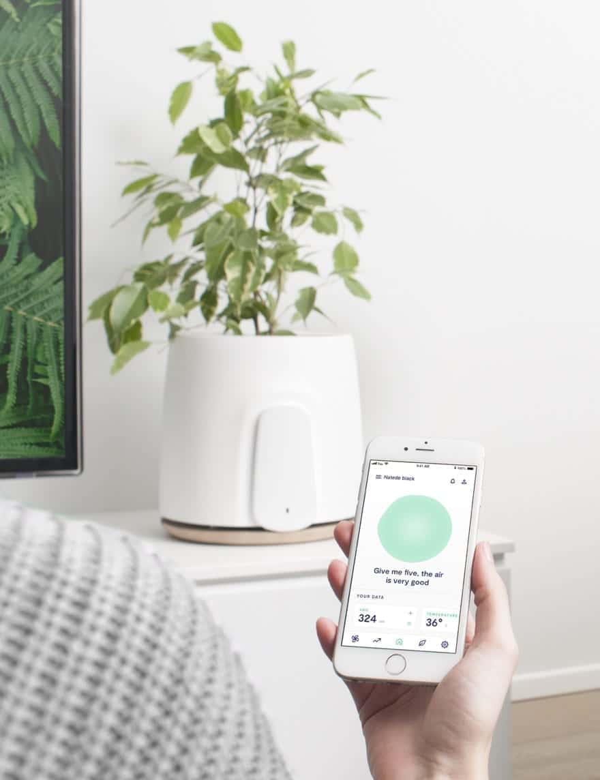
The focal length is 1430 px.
Operator: dist the spot at <403, 204> to the white ceramic planter at <260, 431>? Report lengths in metres. Reply in plain English.
Robot: I get 0.55 meters.
Operator: What's the depth of the spot at <453, 412> in this frame? Report lengths in metres. Reply in plain English.
Robot: 2.12 meters, roughly.
Operator: From where this photo was taken, how far away is the white ceramic planter at <260, 431>? Report lengths in metres. Reply in plain English.
Robot: Around 1.67 meters.
